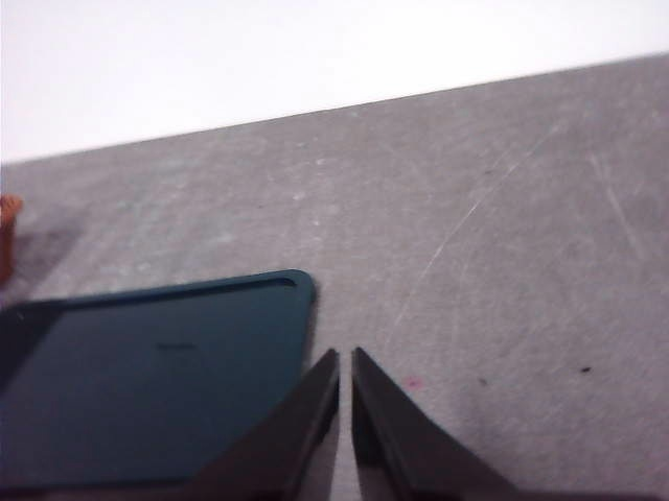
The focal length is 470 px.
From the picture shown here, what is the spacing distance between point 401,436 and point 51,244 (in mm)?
526

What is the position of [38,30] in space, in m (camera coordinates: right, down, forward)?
(-0.434, -0.312, 0.671)

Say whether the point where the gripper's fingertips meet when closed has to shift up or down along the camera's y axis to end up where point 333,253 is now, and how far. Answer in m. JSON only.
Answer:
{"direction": "up", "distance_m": 0.026}

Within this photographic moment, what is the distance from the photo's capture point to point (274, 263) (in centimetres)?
38.9

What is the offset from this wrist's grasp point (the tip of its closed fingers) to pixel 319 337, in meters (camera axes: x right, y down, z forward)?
(-0.016, 0.028, 0.181)

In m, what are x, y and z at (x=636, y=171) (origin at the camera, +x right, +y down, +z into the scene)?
(0.250, -0.066, 0.404)

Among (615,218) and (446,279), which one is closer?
(446,279)

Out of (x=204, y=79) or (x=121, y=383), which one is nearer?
(x=121, y=383)

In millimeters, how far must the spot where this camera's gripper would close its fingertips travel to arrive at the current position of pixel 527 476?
136

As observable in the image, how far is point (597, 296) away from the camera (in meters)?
0.290

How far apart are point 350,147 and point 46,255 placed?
34.8cm

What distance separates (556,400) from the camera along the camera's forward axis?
0.776 feet

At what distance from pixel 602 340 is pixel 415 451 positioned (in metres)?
0.230

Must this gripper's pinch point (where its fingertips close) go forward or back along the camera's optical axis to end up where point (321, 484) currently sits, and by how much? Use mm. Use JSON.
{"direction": "back", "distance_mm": 33}

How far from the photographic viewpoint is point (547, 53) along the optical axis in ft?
2.155

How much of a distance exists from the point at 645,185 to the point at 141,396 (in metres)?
0.405

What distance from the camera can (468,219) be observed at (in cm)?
39.0

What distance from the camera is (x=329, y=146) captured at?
0.589 metres

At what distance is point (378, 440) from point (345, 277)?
27.6cm

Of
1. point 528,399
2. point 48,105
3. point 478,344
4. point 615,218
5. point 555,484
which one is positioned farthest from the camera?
point 48,105

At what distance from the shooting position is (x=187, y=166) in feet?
2.038

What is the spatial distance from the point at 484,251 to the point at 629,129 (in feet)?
0.820

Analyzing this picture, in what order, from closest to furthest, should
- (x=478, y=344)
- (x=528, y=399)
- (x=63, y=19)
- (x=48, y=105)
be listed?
(x=528, y=399) < (x=478, y=344) < (x=63, y=19) < (x=48, y=105)

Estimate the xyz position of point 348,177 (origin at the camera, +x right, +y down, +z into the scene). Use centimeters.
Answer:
(0.6, -7.6, 50.1)

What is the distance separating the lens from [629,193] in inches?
14.87

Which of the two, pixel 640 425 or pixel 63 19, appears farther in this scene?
pixel 63 19

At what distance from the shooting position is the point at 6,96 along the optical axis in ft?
2.380
